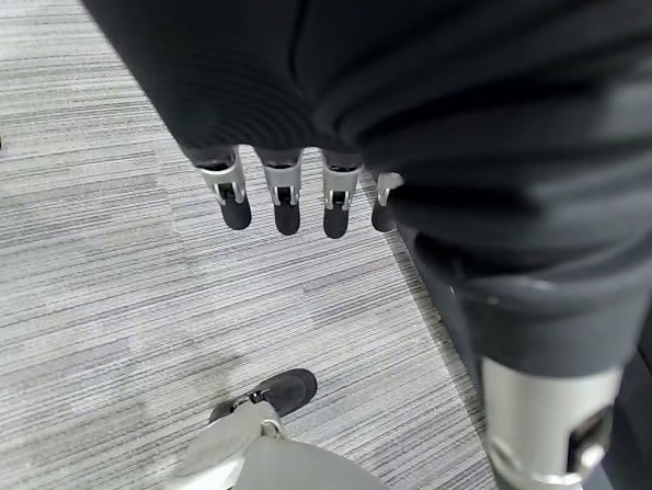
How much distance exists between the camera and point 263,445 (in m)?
0.235

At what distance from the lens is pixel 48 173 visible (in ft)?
2.092

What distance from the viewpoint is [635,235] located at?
0.047 metres

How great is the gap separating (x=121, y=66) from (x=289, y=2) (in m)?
0.890

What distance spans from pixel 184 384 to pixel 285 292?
231 millimetres

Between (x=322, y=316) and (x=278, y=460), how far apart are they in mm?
462

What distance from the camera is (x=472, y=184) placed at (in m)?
0.052

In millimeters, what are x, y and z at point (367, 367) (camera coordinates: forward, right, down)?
(658, 82, 241)

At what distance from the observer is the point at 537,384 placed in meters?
0.064

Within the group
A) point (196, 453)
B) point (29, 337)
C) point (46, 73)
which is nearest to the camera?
point (196, 453)

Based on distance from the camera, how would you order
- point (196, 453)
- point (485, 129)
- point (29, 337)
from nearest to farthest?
point (485, 129) → point (196, 453) → point (29, 337)

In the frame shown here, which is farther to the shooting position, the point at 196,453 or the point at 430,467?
the point at 430,467

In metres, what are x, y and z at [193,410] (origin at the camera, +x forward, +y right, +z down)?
(0.559, -0.217, 0.272)

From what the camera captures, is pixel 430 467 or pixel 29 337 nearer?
pixel 29 337

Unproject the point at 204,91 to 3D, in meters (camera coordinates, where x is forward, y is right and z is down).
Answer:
(0.072, -0.025, -0.031)

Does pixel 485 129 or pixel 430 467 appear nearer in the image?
pixel 485 129

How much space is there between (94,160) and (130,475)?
546 mm

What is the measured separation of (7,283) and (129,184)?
0.813ft

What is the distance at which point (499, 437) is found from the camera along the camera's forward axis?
3.11 inches

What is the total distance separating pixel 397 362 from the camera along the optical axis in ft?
2.224

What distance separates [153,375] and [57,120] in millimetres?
518

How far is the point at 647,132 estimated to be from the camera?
4.0cm

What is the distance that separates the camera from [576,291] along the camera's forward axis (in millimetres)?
50
